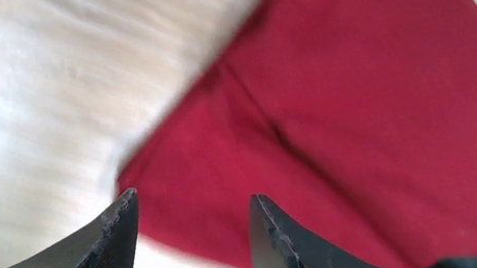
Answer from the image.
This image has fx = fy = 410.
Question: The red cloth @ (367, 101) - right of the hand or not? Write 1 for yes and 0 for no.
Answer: 1

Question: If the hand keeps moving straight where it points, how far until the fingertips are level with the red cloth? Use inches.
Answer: 4.2 in

